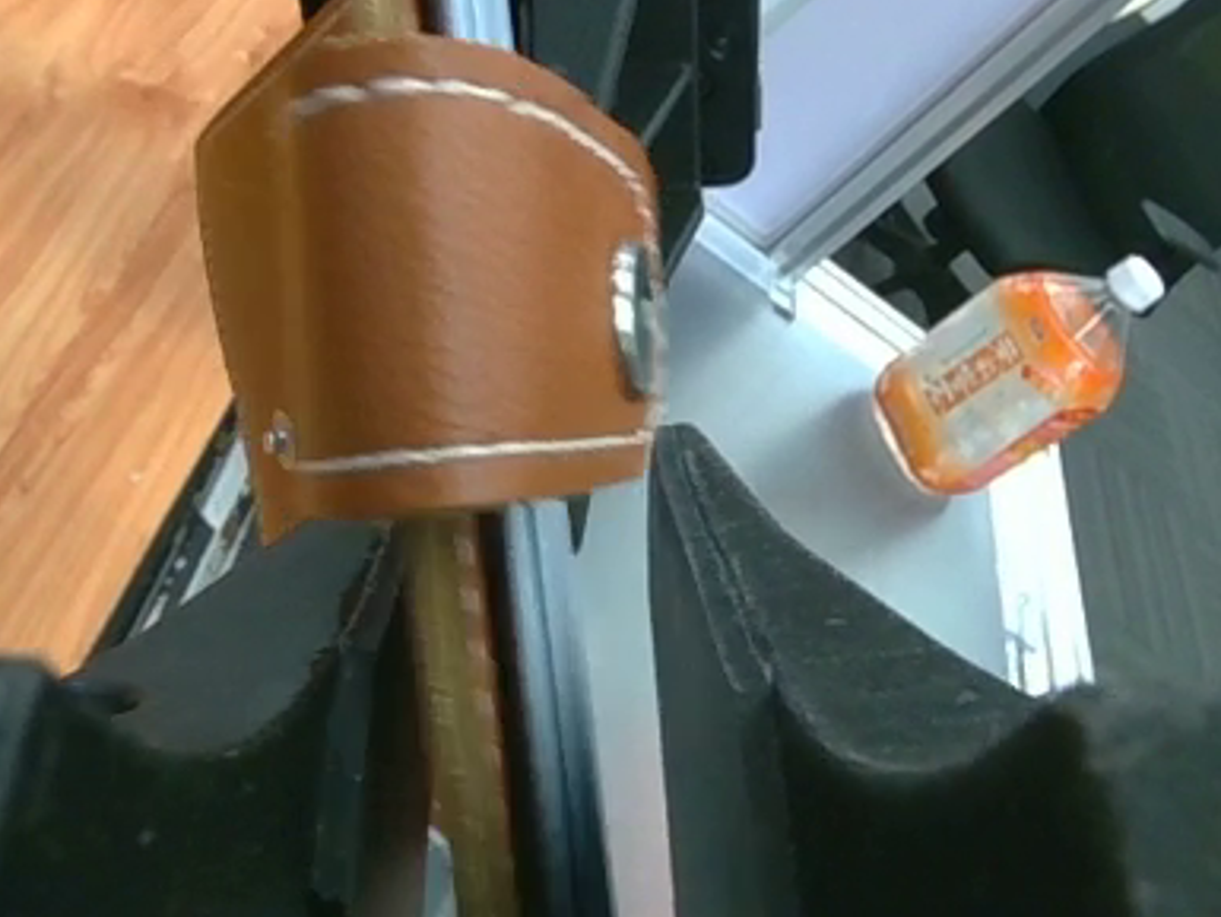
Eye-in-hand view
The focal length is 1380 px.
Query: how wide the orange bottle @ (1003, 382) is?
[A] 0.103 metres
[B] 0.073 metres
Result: [A]
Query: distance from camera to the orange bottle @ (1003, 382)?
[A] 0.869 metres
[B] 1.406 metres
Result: [A]
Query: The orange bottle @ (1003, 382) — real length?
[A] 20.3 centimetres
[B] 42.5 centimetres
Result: [A]
